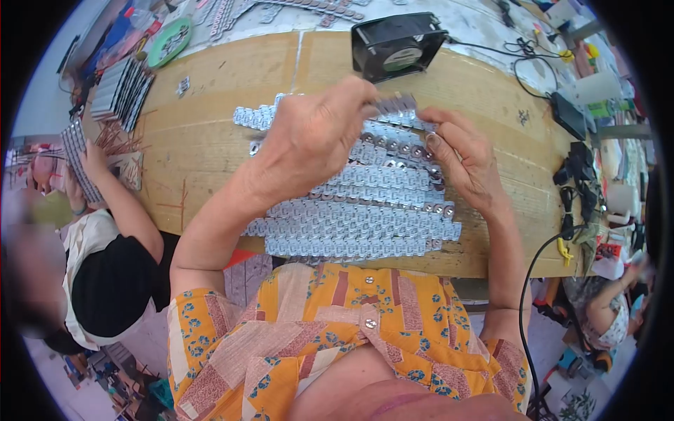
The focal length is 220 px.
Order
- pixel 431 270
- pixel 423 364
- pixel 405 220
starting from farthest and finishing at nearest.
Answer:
pixel 431 270 > pixel 405 220 > pixel 423 364

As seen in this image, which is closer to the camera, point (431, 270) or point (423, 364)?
point (423, 364)

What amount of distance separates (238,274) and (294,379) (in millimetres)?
1239

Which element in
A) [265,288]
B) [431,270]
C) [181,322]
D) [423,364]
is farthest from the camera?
[431,270]

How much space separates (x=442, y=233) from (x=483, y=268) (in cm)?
13.0

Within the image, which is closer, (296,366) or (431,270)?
(296,366)

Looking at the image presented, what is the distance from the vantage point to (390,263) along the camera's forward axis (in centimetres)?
33.2

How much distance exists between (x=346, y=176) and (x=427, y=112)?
0.138 m

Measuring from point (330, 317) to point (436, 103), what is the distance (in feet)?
1.111

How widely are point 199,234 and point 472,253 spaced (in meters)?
0.417

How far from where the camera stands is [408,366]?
147 millimetres

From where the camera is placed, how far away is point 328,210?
0.301m

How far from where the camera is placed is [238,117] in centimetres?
30.0

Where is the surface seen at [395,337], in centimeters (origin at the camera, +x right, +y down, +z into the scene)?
(6.5, 12.6, 19.9)

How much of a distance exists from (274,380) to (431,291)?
229mm

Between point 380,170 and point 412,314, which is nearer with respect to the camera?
point 412,314

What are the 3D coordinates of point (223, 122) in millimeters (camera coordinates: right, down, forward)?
(-193, -171, 315)

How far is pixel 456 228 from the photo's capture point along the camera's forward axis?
11.49 inches

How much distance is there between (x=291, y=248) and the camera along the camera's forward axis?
1.089 feet

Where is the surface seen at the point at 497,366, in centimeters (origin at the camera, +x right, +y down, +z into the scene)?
(18.8, 16.9, 15.0)

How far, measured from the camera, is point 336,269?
315 millimetres

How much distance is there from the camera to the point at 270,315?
226mm

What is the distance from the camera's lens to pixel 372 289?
0.287 m
